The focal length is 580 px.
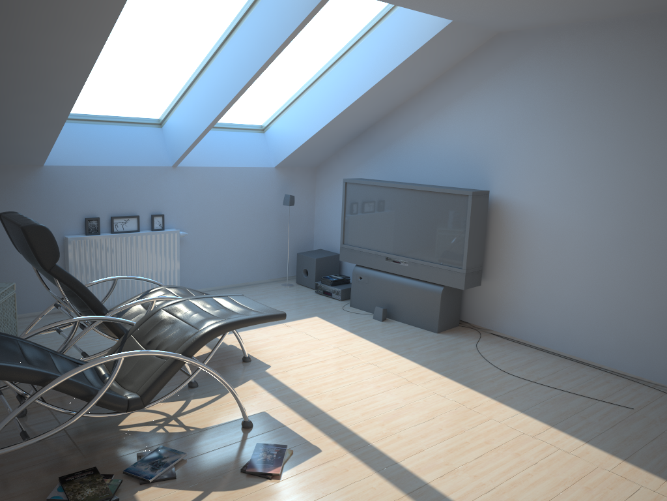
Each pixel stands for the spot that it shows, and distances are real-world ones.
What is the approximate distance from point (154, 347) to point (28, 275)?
2.83 m

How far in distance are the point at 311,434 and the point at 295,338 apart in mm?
1829

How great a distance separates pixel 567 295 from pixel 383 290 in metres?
1.89

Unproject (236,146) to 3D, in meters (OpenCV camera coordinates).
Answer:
(-1.20, -1.28, 7.13)

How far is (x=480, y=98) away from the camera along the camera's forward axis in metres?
5.74

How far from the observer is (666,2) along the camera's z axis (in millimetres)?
4203

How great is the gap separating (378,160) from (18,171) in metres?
3.82

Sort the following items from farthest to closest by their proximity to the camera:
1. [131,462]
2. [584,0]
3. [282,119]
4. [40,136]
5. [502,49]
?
[282,119], [502,49], [40,136], [584,0], [131,462]

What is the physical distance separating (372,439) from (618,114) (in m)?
3.30

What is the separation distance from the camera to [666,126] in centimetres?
447

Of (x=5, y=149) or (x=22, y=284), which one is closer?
(x=5, y=149)

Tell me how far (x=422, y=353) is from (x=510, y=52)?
2935 millimetres

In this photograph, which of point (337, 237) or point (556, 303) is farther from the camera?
point (337, 237)

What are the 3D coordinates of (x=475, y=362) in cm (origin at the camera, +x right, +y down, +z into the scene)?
(124, 98, 507)

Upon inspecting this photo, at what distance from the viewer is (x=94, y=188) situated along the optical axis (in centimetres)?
598

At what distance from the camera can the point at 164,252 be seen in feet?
21.2

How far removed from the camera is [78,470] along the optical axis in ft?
10.5

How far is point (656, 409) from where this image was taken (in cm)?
428

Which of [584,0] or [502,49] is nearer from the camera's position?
[584,0]

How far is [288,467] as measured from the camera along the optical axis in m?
3.31

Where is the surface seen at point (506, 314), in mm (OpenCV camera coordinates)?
(1714, 629, 5724)

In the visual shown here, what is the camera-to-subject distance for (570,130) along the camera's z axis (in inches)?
199

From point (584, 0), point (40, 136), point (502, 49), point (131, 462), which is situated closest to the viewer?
point (131, 462)
